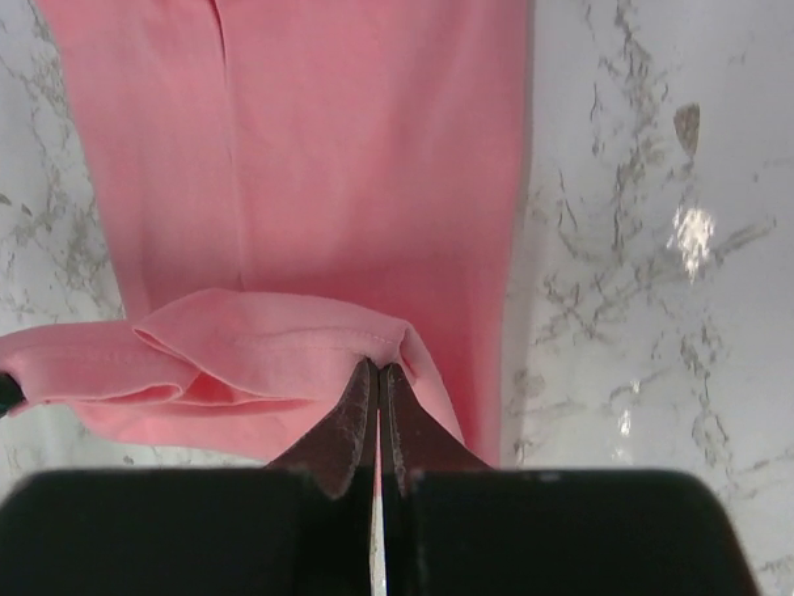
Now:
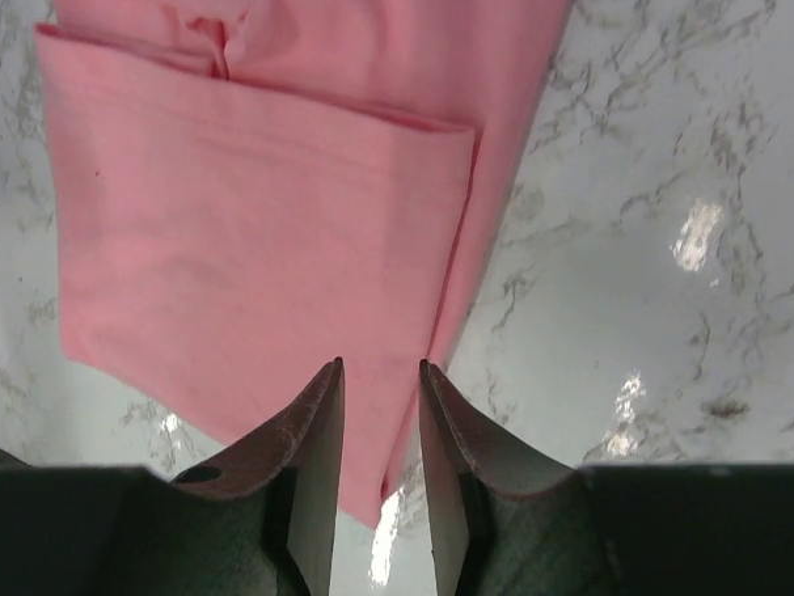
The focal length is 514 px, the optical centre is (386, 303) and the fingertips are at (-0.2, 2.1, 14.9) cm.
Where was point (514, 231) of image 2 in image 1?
[520, 404]
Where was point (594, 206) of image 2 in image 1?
[587, 391]
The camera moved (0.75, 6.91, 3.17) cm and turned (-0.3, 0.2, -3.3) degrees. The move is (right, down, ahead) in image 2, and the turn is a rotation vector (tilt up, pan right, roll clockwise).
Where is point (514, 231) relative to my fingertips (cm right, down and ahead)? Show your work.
Same point in image 1: (520, 404)
Lens distortion: small
With the camera's turn undone = (520, 404) rotated by (0.3, -0.2, 3.3) degrees = (512, 409)
Shift in y = 409 - 231 = 178 px
Pixels from centre = 409 - 303 = 106 px
Depth = (focal length * move down - pixels from centre * move ahead) / shift = (514 * 6.91 - 106 * 3.17) / 178 = (3551.74 - 336.02) / 178 = 3215.72 / 178 = 18.1 cm
Right of the camera = (x - centre x) * depth / focal length = (514 - 386) * 18.1 / 514 = 4.5 cm
Down from the camera = (y - centre y) * depth / focal length = (231 - 303) * 18.1 / 514 = -2.5 cm
From the fingertips = (right, down, depth) - fingertips = (4.5, -2.5, 18.1) - (-0.2, 2.1, 14.9) = (4.7, -4.6, 3.2) cm
Between the fingers? no
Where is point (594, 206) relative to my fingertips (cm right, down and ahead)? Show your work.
Same point in image 1: (587, 391)
Lens distortion: small
With the camera's turn undone = (587, 391) rotated by (0.3, -0.2, 3.3) degrees = (579, 399)
Shift in y = 399 - 206 = 193 px
Pixels from centre = 399 - 303 = 96 px
Depth = (focal length * move down - pixels from centre * move ahead) / shift = (514 * 6.91 - 96 * 3.17) / 193 = (3551.74 - 304.32) / 193 = 3247.42 / 193 = 16.8 cm
Right of the camera = (x - centre x) * depth / focal length = (594 - 386) * 16.8 / 514 = 6.8 cm
Down from the camera = (y - centre y) * depth / focal length = (206 - 303) * 16.8 / 514 = -3.2 cm
From the fingertips = (right, down, depth) - fingertips = (6.8, -3.2, 16.8) - (-0.2, 2.1, 14.9) = (7.0, -5.3, 1.9) cm
Between the fingers? no
